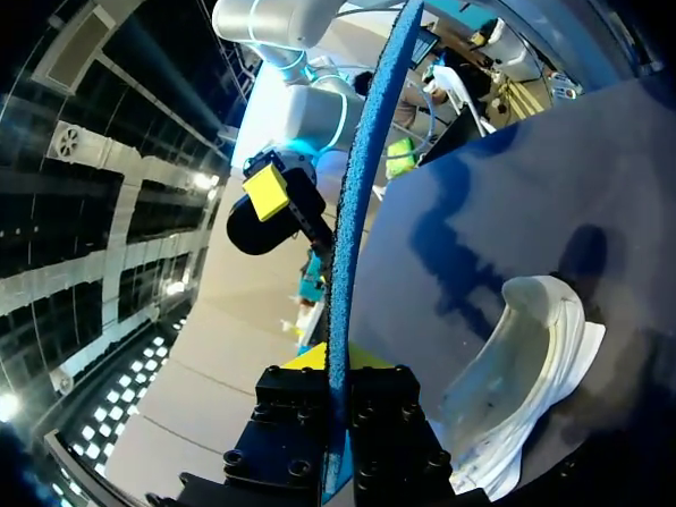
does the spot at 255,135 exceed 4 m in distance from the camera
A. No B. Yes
A
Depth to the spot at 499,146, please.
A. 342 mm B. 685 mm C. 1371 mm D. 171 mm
A
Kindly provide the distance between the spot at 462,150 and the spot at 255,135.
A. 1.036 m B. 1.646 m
B
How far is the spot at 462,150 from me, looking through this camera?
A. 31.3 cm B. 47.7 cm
B
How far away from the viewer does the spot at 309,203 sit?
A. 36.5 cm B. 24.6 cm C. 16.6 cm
B
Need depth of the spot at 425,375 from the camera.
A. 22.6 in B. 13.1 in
B
